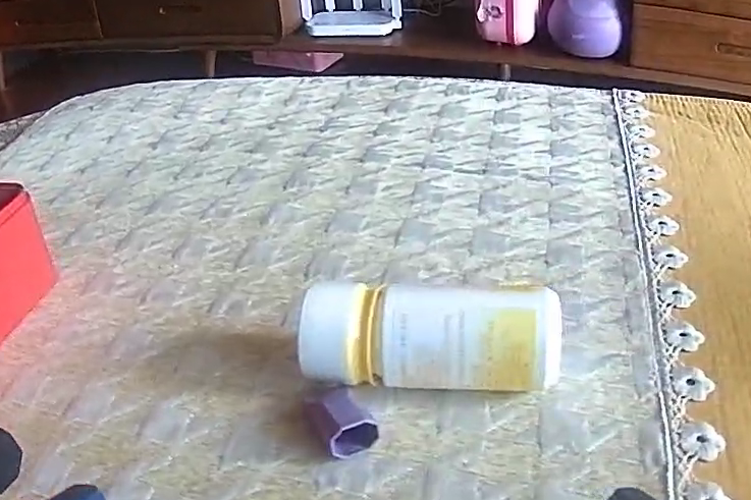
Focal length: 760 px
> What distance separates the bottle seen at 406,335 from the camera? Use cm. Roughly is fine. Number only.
31
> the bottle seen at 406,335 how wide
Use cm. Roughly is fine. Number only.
4
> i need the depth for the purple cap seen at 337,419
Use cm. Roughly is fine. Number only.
30
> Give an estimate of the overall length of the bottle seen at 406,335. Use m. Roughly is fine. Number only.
0.11
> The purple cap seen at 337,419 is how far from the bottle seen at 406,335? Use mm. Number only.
44
